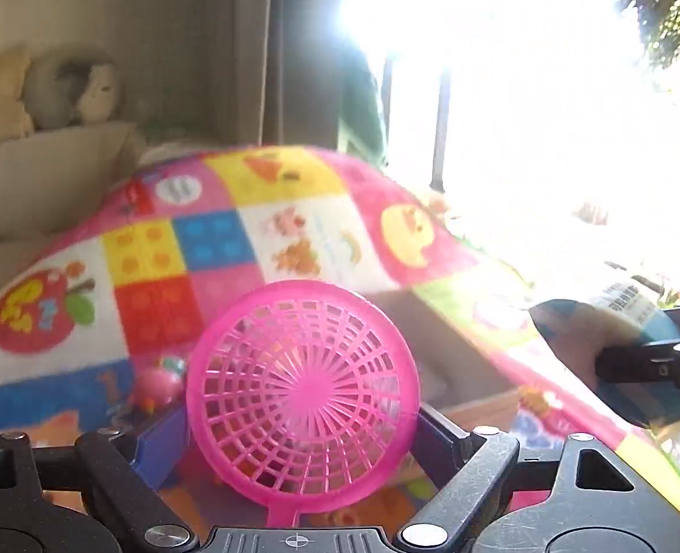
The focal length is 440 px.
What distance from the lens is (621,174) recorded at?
63.22 inches

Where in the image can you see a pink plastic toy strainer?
(301,385)

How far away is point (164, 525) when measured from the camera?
59 mm

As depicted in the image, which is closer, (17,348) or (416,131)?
(17,348)

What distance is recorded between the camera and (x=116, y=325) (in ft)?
1.468

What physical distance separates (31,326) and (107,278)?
0.369 feet

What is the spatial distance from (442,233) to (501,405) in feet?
1.631

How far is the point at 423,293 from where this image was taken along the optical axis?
0.652m

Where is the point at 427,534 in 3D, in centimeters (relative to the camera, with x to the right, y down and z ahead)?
(1.5, 4.1, 6.1)

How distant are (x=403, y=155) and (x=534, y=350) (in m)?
3.018

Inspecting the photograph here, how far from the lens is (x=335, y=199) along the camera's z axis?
27.80 inches

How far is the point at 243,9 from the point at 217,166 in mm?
436

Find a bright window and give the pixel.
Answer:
(555, 62)

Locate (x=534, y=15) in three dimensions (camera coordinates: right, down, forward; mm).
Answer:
(1077, -1404, 1882)

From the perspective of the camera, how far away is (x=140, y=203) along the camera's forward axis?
1.900 feet

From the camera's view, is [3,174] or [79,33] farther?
[79,33]

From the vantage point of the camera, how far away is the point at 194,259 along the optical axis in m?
0.545

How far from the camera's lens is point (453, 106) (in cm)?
273.6

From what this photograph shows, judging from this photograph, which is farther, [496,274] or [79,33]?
[79,33]
